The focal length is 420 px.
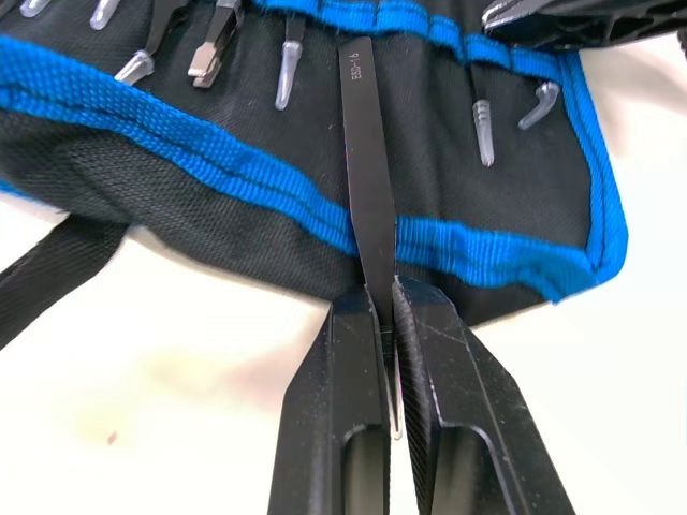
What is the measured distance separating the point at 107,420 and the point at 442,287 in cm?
8.7

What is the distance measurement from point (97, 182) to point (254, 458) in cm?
7.3

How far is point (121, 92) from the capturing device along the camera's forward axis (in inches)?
3.53

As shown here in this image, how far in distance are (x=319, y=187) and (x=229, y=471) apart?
7.2cm

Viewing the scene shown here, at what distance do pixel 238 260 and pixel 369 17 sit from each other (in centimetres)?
9.4

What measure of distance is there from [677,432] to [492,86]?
0.406 feet

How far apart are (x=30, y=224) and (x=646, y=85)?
0.762 ft

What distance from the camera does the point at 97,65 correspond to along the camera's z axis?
11.2 cm

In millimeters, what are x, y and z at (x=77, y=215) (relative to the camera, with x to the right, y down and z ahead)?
(-65, -10, 102)

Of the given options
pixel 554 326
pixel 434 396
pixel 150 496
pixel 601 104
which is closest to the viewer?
pixel 434 396

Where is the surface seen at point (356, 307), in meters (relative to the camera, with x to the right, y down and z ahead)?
(0.003, 0.010, 0.084)

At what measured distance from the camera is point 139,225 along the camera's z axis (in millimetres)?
105

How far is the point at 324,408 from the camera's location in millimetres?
61

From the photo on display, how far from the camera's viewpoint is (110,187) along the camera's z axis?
0.099 metres

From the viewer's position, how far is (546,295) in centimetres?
12.4

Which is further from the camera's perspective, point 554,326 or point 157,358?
point 554,326

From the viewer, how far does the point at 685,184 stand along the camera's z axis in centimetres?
16.1

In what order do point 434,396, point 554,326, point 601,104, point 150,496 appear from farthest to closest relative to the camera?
point 601,104, point 554,326, point 150,496, point 434,396

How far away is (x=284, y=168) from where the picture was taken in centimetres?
11.1

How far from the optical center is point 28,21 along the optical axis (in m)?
0.115

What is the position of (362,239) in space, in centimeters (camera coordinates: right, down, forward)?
(0.5, -0.4, 10.3)

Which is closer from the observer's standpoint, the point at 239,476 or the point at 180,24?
the point at 239,476

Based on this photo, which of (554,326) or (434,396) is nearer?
(434,396)
